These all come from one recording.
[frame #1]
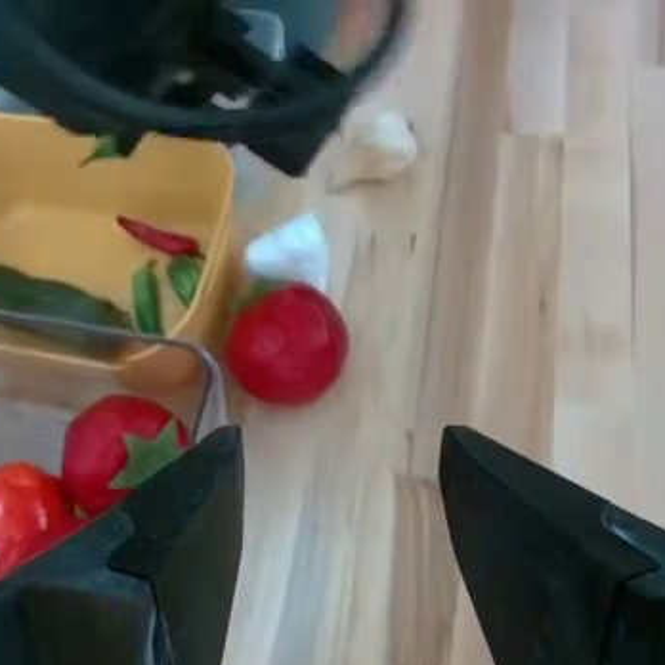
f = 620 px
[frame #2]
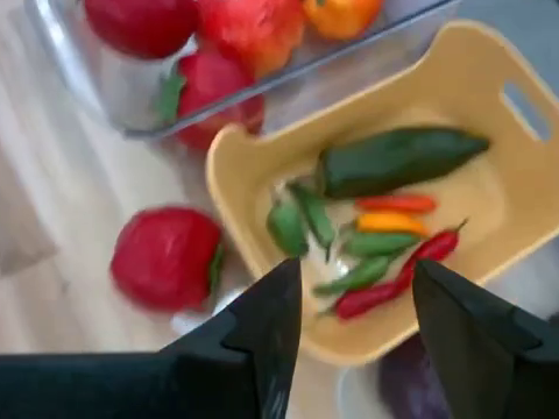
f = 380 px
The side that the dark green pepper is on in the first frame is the left.
